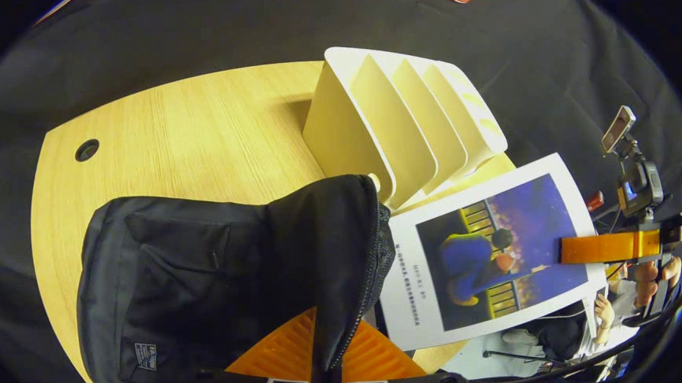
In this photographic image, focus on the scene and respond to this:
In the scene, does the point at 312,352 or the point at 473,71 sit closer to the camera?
the point at 312,352

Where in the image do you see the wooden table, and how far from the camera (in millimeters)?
(193, 131), 379 millimeters

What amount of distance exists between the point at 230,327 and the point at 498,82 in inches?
41.47

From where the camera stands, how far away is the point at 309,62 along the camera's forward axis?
577mm

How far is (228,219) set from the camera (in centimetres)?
25.9

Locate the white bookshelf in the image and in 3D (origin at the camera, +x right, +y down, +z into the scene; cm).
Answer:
[398, 123], at (8.4, -11.3, 35.0)

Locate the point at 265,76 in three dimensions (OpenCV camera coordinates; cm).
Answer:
(-16.6, -30.2, 50.3)

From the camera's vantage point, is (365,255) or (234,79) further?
(234,79)

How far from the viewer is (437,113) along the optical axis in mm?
377

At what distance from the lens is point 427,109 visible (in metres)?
0.388

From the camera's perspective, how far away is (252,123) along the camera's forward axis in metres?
0.428

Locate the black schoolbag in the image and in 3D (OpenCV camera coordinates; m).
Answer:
(177, 281), at (-0.181, 0.109, 0.220)

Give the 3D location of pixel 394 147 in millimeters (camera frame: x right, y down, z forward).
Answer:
(82, -77, 372)

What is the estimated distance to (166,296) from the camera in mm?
204

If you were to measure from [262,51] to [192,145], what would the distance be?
30.2 centimetres

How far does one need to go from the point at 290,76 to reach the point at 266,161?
28.1 centimetres

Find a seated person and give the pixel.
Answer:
[610,312]

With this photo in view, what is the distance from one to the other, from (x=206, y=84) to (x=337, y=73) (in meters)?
0.330

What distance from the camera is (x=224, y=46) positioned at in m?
0.395

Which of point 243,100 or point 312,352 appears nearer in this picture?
point 312,352

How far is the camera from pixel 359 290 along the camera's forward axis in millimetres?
107
